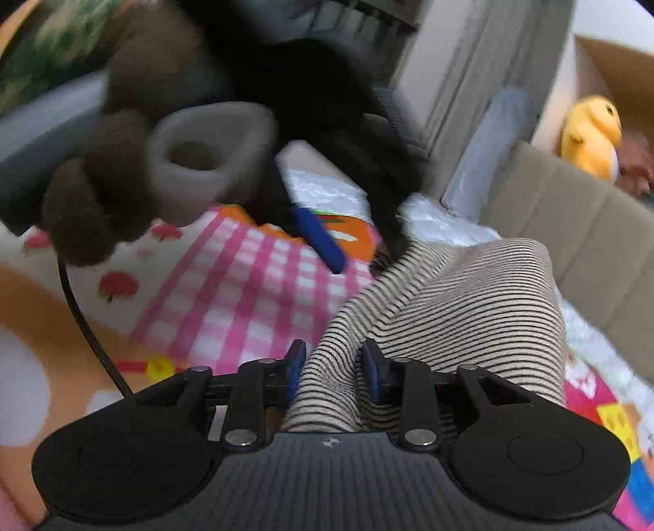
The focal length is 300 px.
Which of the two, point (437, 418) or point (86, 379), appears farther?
point (86, 379)

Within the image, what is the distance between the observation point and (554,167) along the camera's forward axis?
0.668 m

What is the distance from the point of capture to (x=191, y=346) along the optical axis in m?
0.167

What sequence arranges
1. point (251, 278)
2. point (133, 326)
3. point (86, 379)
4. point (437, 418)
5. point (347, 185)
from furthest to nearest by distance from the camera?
point (347, 185) → point (251, 278) → point (133, 326) → point (86, 379) → point (437, 418)

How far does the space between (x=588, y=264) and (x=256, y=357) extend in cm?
79.3

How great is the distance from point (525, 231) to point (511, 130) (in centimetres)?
89.0

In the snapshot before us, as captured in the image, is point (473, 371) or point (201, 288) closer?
point (473, 371)

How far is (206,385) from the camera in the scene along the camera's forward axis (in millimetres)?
80

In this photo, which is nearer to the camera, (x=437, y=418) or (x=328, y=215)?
(x=437, y=418)

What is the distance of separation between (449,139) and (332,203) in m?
1.322

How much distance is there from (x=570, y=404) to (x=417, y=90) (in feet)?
5.350

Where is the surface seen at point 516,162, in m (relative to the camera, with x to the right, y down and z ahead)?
(0.591, -0.362, 0.791)

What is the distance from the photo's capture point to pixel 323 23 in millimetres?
1167

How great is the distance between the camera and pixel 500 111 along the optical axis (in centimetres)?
125.5

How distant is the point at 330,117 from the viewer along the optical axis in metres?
0.107

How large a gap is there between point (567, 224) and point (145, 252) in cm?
89.3

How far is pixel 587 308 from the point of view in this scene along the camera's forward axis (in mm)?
548

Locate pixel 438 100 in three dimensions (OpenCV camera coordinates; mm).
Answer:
(586, -958, 1388)

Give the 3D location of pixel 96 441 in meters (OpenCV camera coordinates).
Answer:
(-0.050, 0.035, 0.043)

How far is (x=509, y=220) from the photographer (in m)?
0.805

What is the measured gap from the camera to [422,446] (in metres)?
0.054

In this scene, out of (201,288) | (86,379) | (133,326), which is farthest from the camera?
(201,288)

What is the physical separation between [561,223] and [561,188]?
105mm
